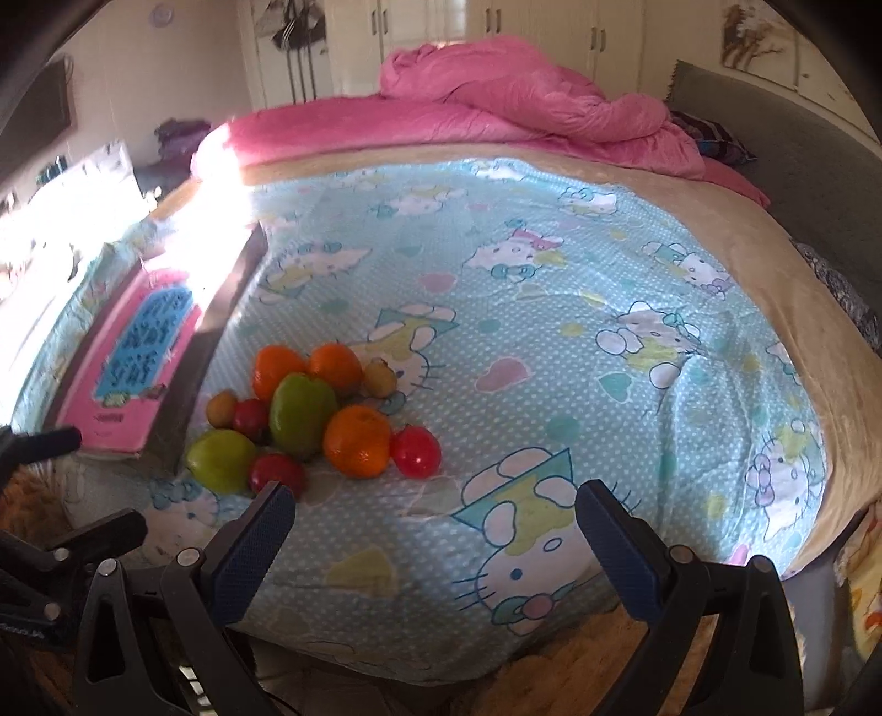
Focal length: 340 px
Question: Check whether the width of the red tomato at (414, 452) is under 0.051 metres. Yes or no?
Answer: yes

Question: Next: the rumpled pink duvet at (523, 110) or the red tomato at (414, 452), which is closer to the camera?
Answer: red tomato

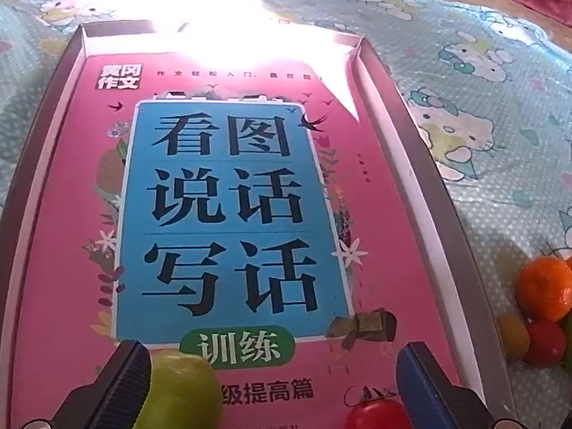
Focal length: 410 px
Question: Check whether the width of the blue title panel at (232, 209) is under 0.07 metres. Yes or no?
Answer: no

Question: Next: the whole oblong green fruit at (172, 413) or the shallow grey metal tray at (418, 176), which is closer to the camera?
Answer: whole oblong green fruit

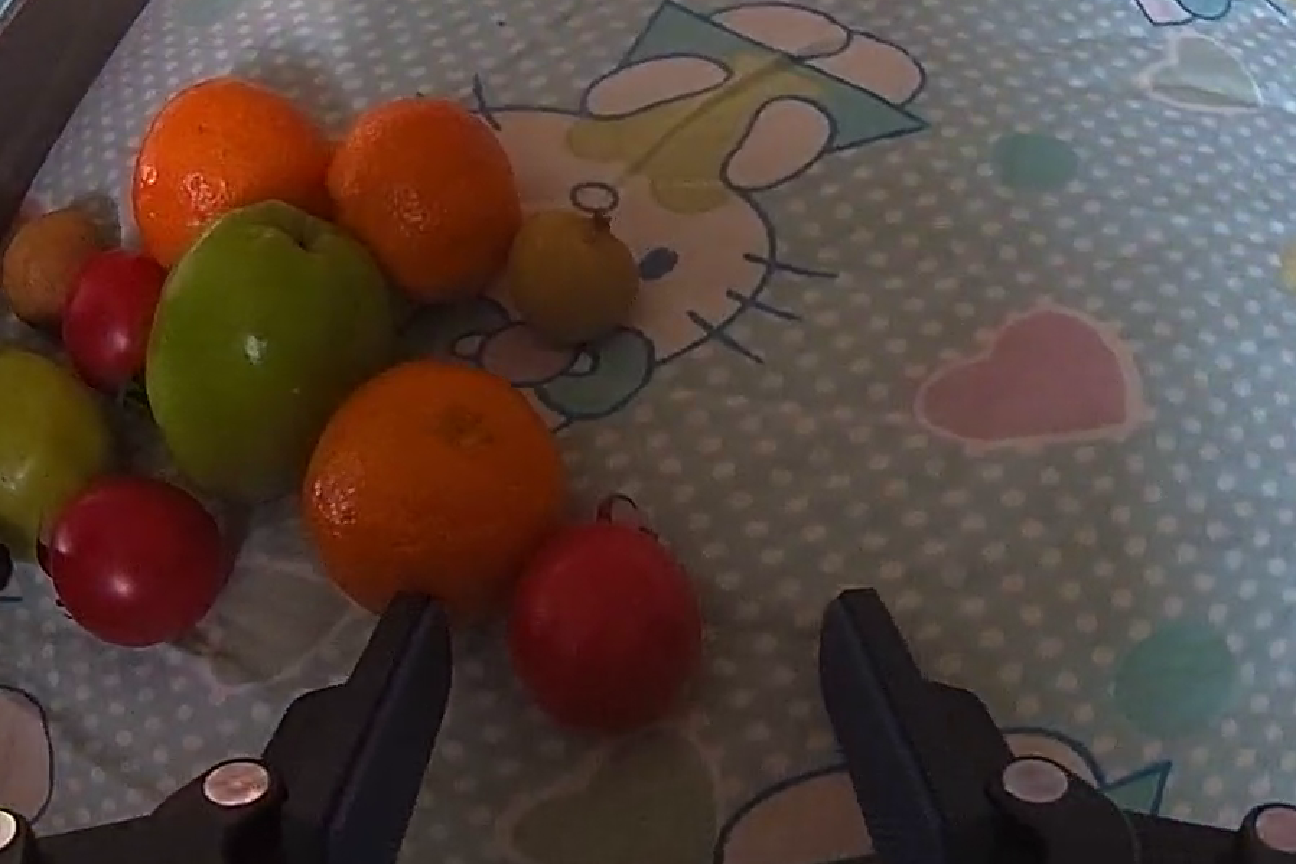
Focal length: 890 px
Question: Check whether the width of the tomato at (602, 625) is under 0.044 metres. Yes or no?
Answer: yes

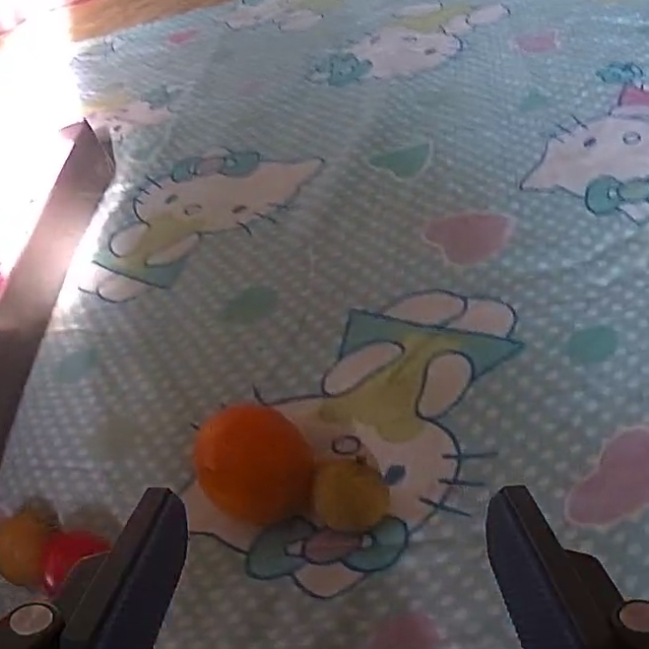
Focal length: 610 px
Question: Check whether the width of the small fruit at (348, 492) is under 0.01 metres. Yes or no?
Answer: no

